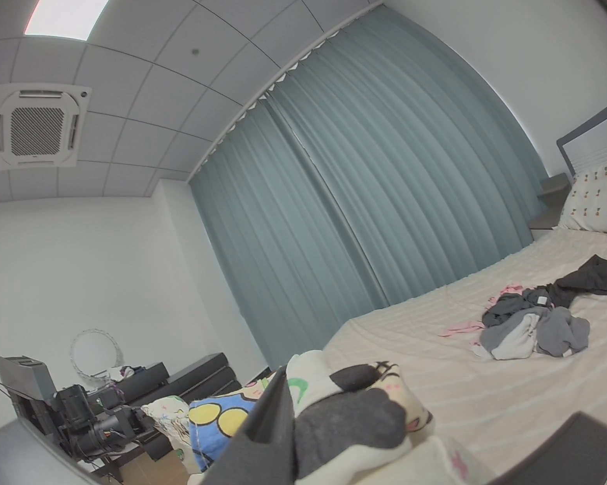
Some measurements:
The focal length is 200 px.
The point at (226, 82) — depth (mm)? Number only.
1679
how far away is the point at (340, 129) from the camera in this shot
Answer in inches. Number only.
65.4
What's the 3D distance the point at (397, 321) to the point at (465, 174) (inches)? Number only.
46.8
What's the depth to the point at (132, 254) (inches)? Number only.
76.4
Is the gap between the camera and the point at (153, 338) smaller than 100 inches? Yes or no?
yes
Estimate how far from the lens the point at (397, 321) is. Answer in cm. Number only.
105.2
